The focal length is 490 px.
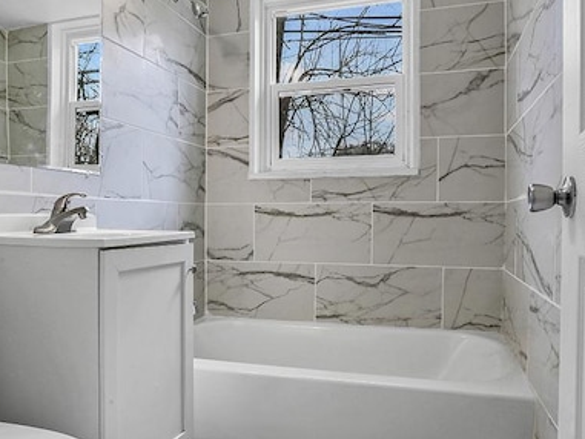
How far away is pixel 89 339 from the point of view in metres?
1.28

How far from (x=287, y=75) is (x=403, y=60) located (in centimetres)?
66

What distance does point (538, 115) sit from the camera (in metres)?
1.76

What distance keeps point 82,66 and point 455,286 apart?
2020mm

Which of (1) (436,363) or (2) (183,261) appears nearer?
(2) (183,261)

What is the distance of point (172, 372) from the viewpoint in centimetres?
158

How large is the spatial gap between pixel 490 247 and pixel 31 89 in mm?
2166

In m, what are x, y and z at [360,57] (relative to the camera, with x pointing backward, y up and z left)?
(-2.82, 0.92, -0.38)

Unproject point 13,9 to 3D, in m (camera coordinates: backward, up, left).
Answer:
(-1.60, 0.69, 0.92)

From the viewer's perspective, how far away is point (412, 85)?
2634 millimetres

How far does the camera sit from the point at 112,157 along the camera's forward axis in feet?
6.90

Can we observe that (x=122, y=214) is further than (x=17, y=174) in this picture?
Yes

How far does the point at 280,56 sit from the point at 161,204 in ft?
3.84

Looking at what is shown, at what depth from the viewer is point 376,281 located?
2.66m

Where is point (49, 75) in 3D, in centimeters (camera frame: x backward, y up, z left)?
(-175, 52, 87)

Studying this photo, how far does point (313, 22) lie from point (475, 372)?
6.87 ft

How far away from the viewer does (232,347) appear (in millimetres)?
2726

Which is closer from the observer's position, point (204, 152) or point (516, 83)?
point (516, 83)

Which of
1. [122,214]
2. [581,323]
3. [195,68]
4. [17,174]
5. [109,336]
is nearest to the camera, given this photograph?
[581,323]

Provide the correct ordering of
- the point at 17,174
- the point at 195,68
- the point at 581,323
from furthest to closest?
the point at 195,68 → the point at 17,174 → the point at 581,323

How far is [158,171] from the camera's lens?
2.46m

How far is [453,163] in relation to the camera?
257cm

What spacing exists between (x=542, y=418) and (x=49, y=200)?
1830 millimetres
